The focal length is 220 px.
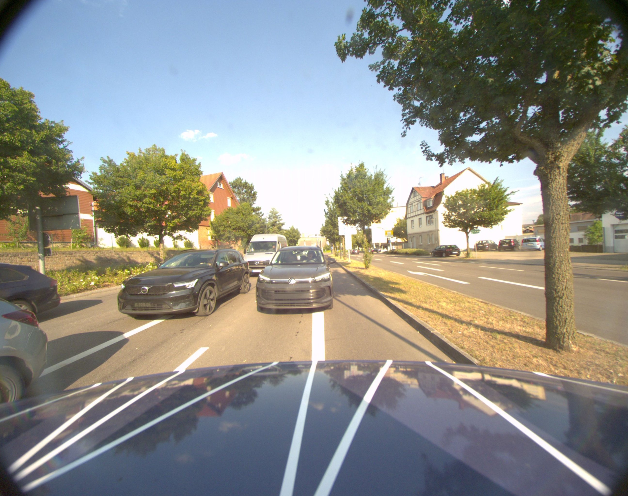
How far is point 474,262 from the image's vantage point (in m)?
18.5

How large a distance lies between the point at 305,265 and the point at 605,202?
617 inches

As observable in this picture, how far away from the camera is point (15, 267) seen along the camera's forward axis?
45.8 ft

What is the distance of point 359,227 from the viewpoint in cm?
1312

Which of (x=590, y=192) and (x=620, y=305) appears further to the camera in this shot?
(x=590, y=192)

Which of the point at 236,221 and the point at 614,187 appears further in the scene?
the point at 236,221

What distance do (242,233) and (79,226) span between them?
50.7 feet

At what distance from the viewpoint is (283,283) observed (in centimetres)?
474

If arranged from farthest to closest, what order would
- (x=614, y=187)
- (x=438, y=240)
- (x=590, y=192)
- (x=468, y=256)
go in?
1. (x=438, y=240)
2. (x=468, y=256)
3. (x=590, y=192)
4. (x=614, y=187)

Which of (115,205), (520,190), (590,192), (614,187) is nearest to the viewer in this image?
(614,187)

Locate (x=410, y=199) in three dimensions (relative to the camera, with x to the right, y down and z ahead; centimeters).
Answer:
(1785, -960, 4157)

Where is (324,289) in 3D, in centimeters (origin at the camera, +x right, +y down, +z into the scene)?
(21, 86, 487)

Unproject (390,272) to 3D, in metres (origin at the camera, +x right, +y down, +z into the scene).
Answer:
(4.65, 1.34, 13.56)

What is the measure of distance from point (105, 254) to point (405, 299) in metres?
23.7

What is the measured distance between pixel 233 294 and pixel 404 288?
229 inches

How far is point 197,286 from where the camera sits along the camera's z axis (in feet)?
16.5

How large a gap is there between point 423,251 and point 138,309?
33664 mm

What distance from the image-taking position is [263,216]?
4456 cm

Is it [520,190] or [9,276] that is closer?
[9,276]

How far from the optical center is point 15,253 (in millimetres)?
14310

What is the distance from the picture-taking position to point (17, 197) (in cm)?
695

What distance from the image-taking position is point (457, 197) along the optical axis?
73.9ft

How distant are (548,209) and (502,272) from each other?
12.2 m
